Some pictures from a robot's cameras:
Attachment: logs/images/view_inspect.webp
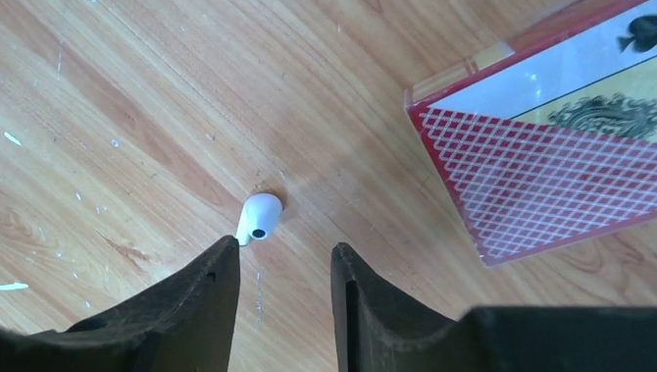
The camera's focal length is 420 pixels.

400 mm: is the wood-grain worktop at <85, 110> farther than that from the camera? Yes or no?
no

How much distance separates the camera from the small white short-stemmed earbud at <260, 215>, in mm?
164 mm

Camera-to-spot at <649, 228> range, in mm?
154 mm

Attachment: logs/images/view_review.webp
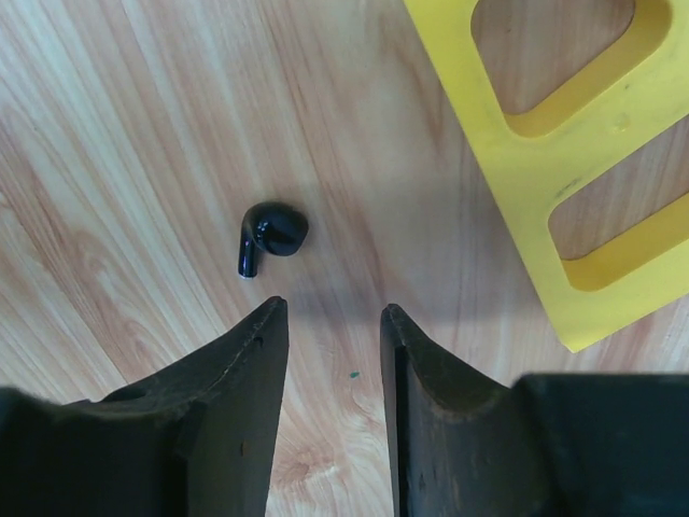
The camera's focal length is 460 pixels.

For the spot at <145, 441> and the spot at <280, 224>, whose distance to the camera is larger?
the spot at <280, 224>

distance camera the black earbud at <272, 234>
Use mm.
134 mm

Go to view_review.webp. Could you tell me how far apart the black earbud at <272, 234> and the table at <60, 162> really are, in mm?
63 mm

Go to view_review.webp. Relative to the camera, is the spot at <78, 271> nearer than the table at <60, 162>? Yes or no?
no

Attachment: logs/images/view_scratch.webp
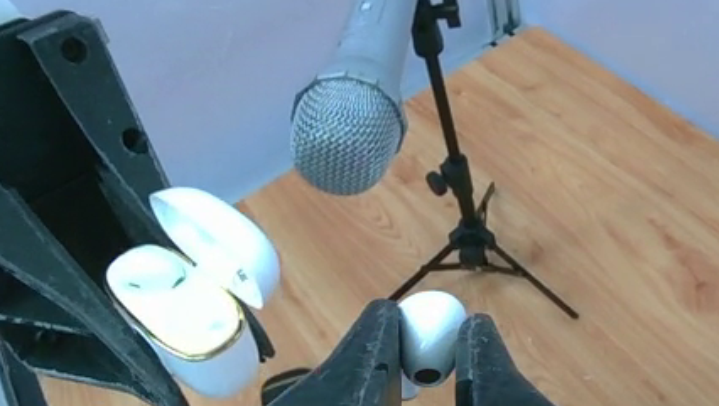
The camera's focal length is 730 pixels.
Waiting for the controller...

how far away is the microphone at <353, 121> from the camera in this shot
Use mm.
291 mm

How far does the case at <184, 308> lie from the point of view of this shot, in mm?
204 mm

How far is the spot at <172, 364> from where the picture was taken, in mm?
207 mm

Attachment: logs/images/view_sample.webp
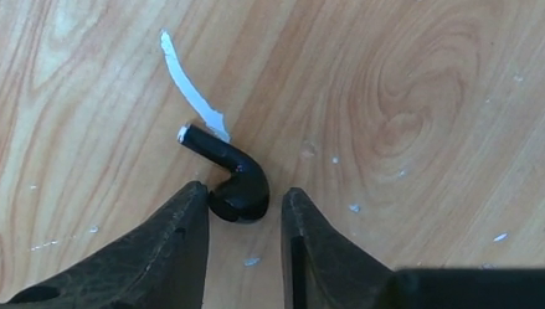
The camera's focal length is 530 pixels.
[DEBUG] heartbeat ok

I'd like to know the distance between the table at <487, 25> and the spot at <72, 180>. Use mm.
120 mm

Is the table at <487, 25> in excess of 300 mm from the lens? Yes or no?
no

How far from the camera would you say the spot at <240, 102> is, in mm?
142 mm

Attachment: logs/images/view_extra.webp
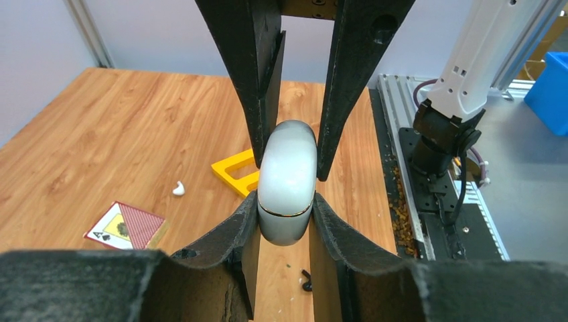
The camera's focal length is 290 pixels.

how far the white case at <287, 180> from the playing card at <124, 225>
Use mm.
392 mm

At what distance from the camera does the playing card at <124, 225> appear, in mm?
412 mm

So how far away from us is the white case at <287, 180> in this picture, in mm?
109 mm

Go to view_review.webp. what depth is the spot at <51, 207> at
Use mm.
140 mm

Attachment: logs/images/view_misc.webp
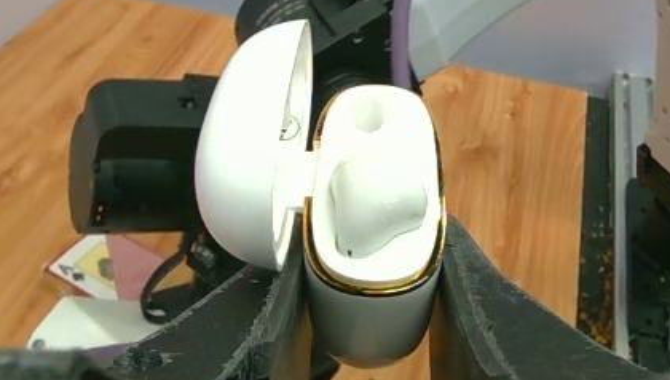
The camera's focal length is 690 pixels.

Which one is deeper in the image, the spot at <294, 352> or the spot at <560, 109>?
the spot at <560, 109>

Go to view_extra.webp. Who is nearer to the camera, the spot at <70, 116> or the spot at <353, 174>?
the spot at <353, 174>

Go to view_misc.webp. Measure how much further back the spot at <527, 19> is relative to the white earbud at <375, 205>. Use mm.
757 mm

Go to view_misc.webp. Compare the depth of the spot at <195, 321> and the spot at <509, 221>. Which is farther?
the spot at <509, 221>

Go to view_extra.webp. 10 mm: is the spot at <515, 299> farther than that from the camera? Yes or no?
yes

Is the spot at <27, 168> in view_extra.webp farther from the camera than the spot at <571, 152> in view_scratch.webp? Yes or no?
no

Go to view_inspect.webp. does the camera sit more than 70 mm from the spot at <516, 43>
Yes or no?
yes

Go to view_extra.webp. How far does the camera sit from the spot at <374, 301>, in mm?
49 mm

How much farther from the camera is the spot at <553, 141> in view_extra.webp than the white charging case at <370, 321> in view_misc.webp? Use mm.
483 mm

